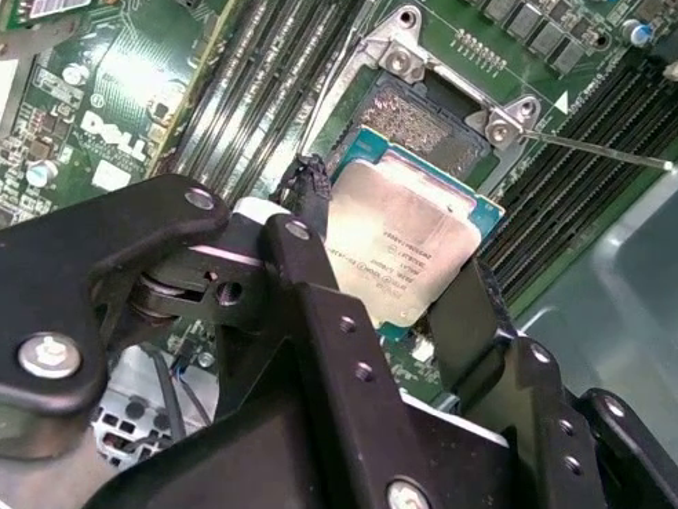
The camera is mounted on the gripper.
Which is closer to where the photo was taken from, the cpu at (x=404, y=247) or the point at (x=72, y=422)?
the point at (x=72, y=422)
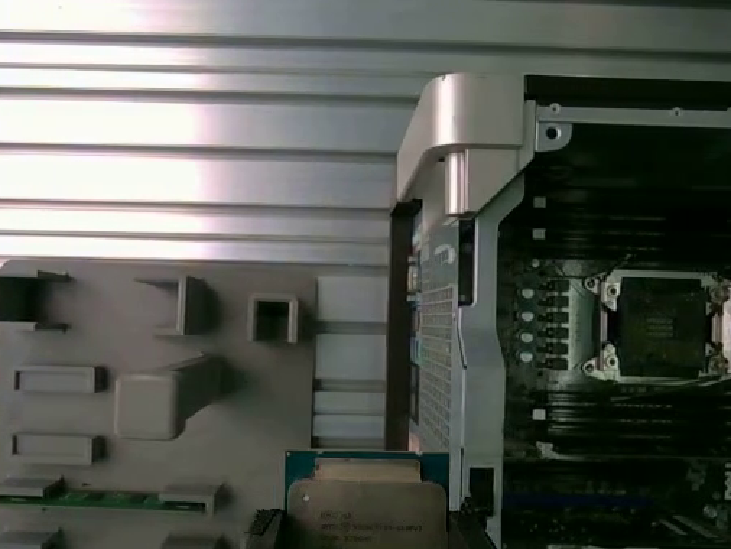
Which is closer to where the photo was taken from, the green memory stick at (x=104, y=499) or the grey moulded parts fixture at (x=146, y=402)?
the grey moulded parts fixture
